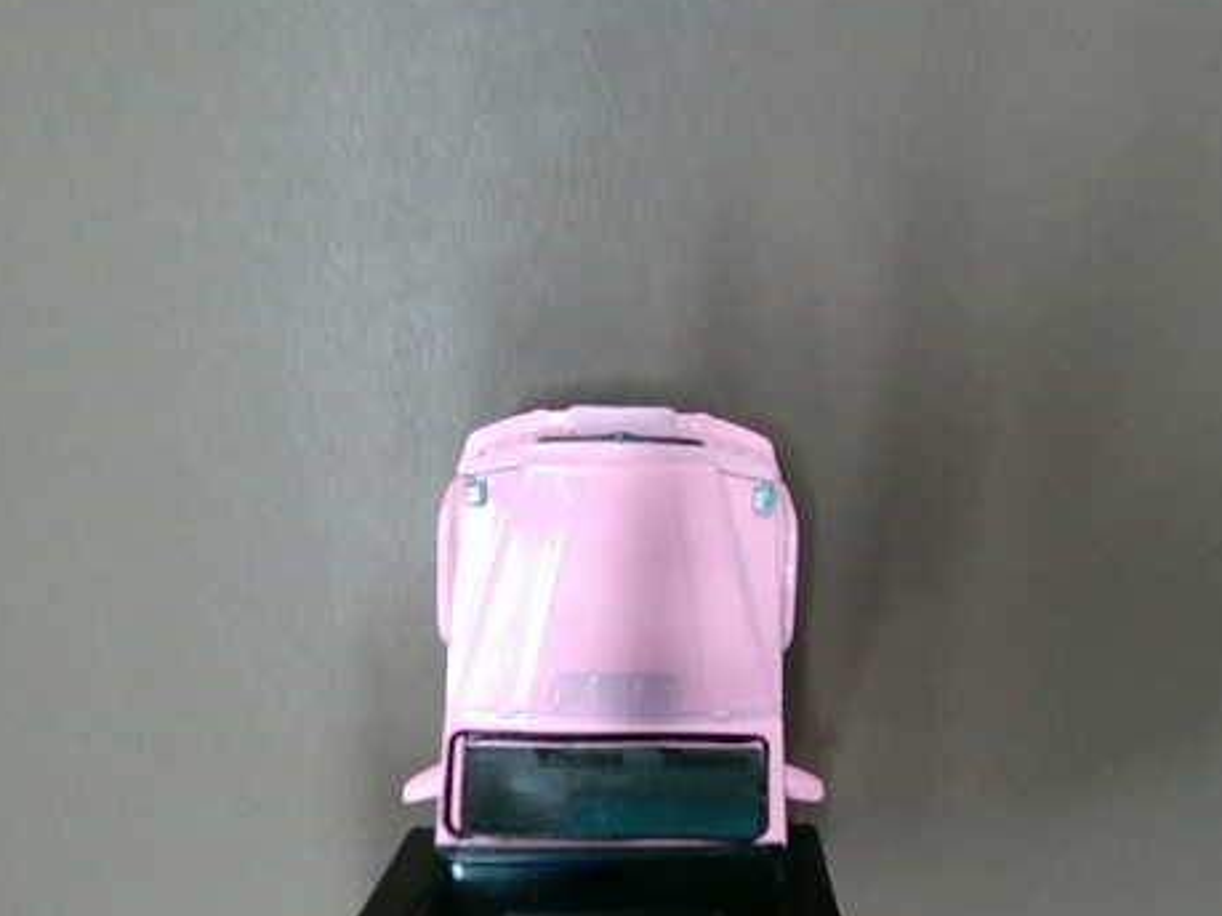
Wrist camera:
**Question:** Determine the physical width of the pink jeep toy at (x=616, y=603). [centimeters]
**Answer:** 4.7 cm.

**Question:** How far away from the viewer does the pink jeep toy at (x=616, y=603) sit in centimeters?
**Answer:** 13.4 cm.

